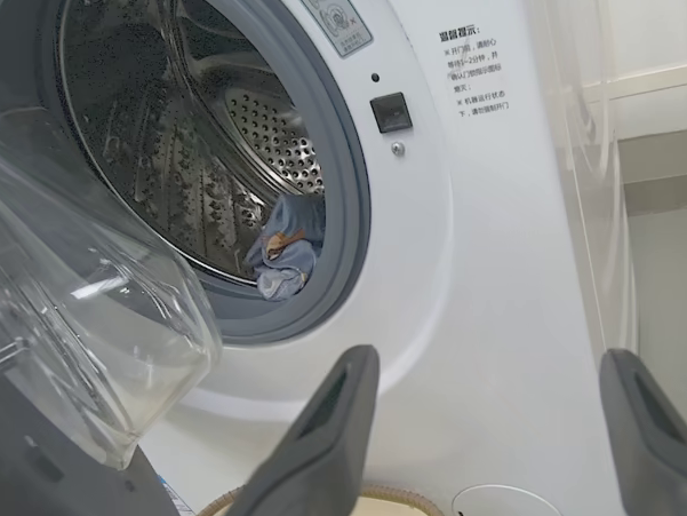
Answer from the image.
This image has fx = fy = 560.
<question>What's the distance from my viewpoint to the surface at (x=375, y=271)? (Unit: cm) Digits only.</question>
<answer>40.1</answer>
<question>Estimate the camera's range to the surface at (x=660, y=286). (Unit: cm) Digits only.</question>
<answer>74.2</answer>
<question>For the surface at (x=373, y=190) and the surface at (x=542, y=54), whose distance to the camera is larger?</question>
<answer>surface at (x=373, y=190)</answer>
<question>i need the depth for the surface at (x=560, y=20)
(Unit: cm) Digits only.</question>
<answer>32.0</answer>
